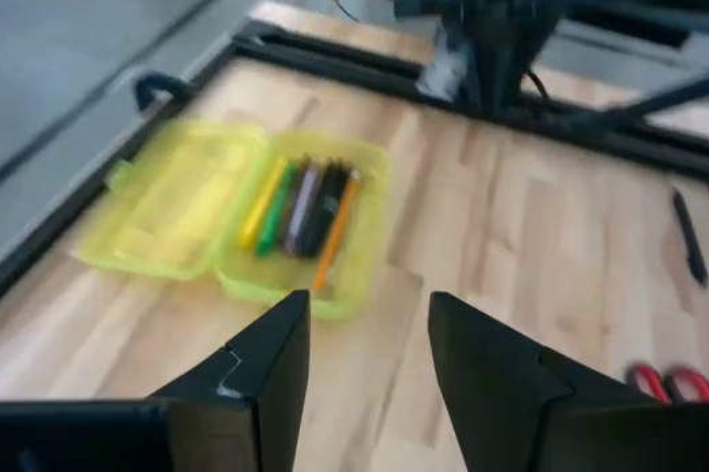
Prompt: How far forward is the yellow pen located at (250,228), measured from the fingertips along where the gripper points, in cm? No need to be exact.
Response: approx. 33 cm

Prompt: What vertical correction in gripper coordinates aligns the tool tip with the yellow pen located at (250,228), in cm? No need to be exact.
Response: down 9 cm

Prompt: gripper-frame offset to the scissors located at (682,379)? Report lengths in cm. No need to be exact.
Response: right 30 cm, down 20 cm, forward 22 cm

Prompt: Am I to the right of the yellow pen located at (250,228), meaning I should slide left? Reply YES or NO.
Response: YES

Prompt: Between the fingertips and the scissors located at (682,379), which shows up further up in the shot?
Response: the fingertips

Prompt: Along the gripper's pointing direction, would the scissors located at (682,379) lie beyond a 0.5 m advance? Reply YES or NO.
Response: NO

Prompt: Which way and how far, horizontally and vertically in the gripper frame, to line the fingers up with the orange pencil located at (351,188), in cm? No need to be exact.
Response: right 1 cm, down 7 cm

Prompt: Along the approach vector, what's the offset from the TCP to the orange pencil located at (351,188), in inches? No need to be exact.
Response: approx. 15 in

